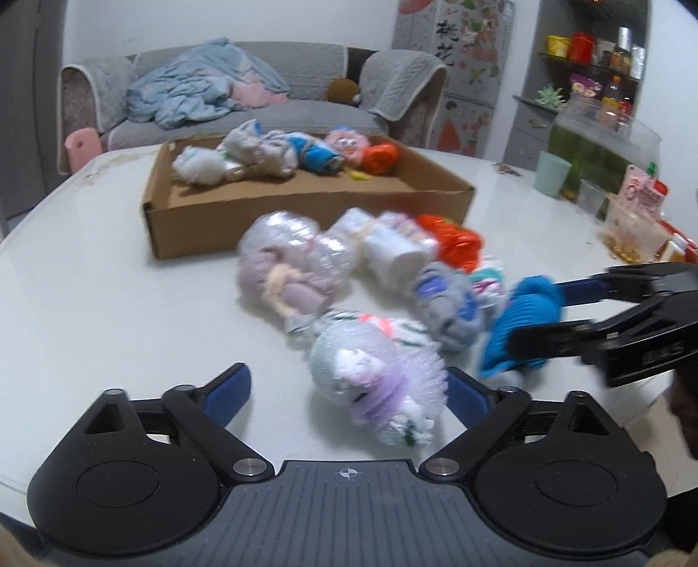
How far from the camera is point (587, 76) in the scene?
100.3 centimetres

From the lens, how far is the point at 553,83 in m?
1.143

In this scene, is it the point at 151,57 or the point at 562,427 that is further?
the point at 151,57

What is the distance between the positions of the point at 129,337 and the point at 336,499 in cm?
18.8

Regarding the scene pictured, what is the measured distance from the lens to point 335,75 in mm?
1490

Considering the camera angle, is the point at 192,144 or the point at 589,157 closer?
the point at 192,144

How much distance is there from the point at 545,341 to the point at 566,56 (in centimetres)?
182.6

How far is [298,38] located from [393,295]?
1874 mm

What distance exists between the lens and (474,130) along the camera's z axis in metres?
1.579

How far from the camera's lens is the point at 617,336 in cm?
10.9

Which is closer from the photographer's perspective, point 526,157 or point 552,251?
point 552,251

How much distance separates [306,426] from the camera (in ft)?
0.505

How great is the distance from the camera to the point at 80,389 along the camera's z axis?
0.138 metres

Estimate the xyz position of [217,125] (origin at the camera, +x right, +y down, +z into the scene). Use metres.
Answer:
(-0.498, -0.654, 1.066)

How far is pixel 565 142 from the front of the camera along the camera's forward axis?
56.8 centimetres

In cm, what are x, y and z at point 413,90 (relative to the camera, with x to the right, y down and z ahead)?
(27.1, -84.5, 114.1)

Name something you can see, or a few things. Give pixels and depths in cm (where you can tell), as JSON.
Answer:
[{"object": "shallow cardboard box", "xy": [306, 210]}, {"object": "blue knitted sock roll", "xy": [519, 323]}, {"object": "green cup", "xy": [552, 175], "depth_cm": 54.8}, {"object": "fish tank", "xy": [602, 144], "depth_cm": 47.4}]

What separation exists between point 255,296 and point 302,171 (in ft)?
0.877
